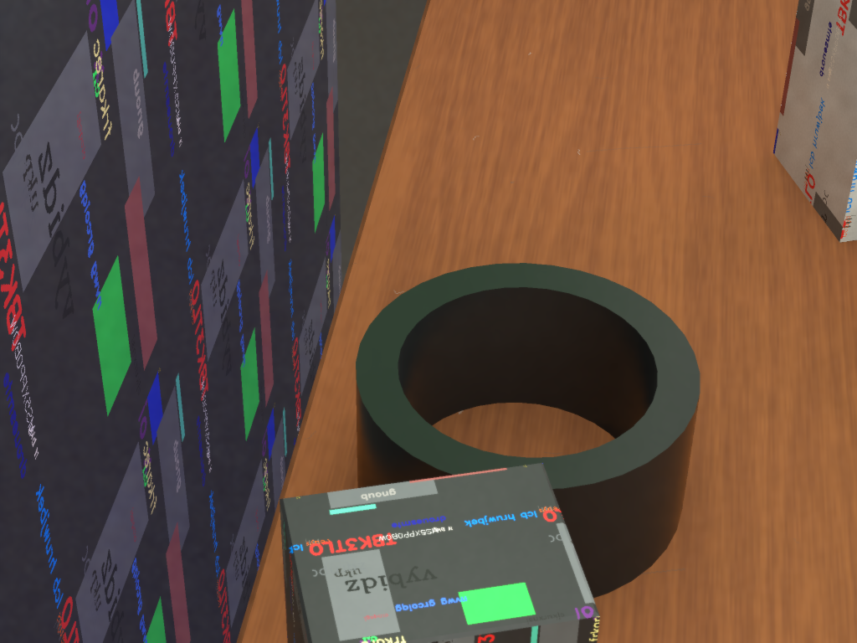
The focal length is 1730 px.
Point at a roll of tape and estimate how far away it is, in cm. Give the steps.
Position in the image: (545, 362)
Opposite edges: (367, 329), (686, 478)
Size in the image = sqrt((686 - 367)^2 + (478 - 329)^2) = 352 px
Physical size ≈ 10.4 cm
Distance = focal length * physical size / size in the image = 1730 * 10.4 / 352 = 51.1 cm
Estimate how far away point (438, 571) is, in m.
0.40
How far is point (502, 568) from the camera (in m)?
0.40
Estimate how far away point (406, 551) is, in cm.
40.7
